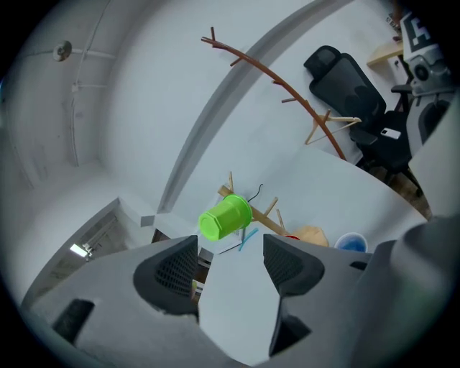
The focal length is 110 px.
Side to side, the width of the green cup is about 1.8 in.
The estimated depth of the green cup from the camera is 6.5 in.
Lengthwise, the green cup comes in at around 3.6 in.
